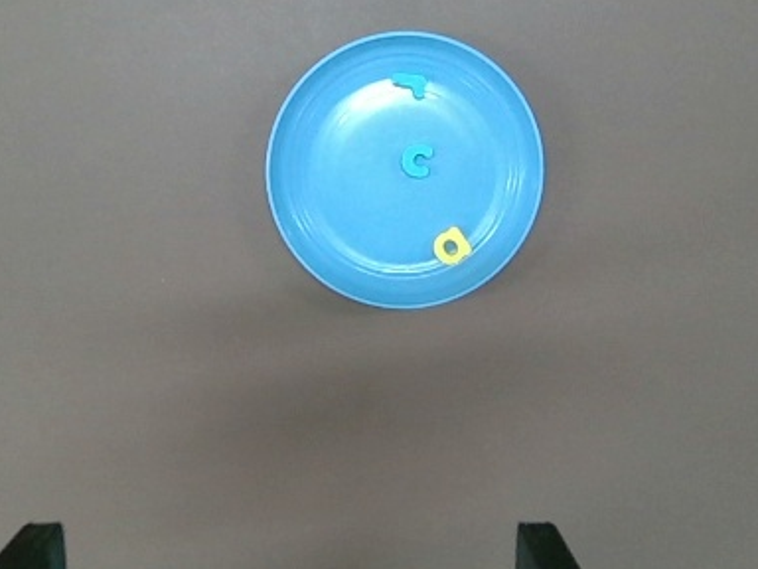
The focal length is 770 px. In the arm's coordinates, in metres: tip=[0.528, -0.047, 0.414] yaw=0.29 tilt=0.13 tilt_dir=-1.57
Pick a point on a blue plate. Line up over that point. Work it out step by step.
Blue plate: pixel (332, 186)
Going straight down, the gripper lands at: (347, 216)
Offset right in the picture ≈ -0.011 m
Offset up in the picture ≈ 0.023 m
Picture right, in the arm's axes = (cos(yaw), sin(yaw)) = (cos(0.29), sin(0.29)) = (0.958, 0.286)
Picture up, in the arm's axes = (-sin(yaw), cos(yaw)) = (-0.286, 0.958)
Move = offset right × picture right + offset up × picture up = -0.011 × (0.958, 0.286) + 0.023 × (-0.286, 0.958) = (-0.017, 0.019) m
Goal = tip + move = (0.528, -0.047) + (-0.017, 0.019) = (0.511, -0.028) m
Distance to move = √((-0.017)² + 0.019²) = 0.025 m
Lined up before the move (within 0.02 m)? 0.025 ≥ 0.02, so no
